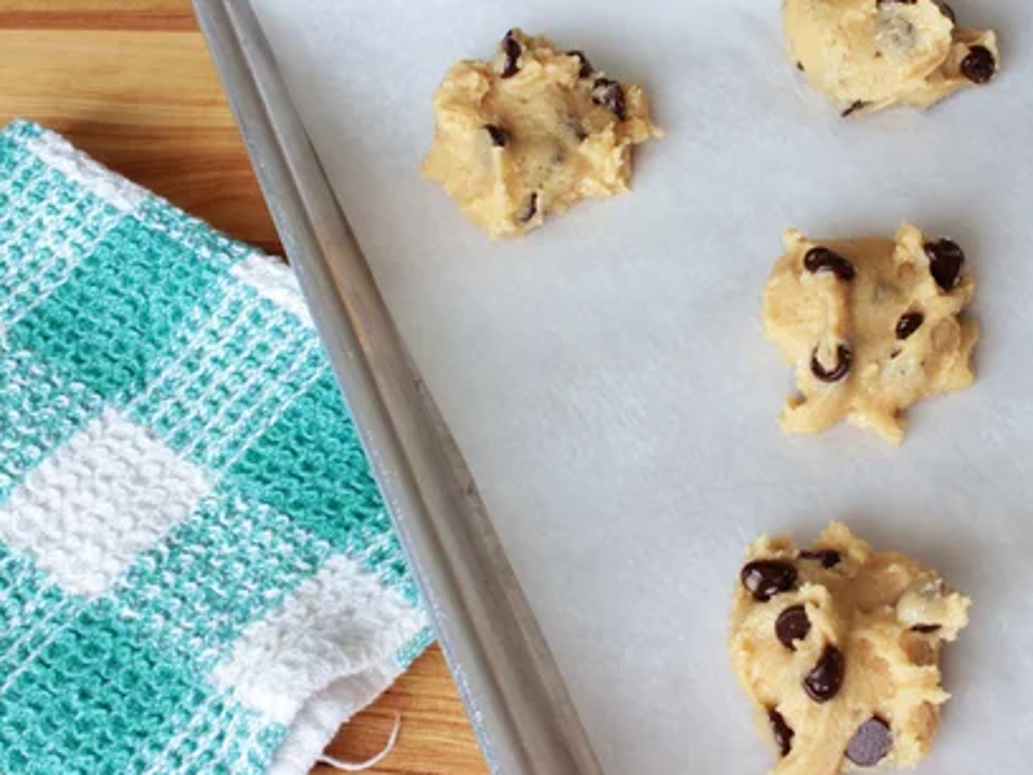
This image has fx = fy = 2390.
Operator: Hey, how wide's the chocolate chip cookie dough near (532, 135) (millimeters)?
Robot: Around 44 millimeters across.
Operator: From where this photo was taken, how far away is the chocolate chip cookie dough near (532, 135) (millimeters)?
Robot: I'd say 453 millimeters.
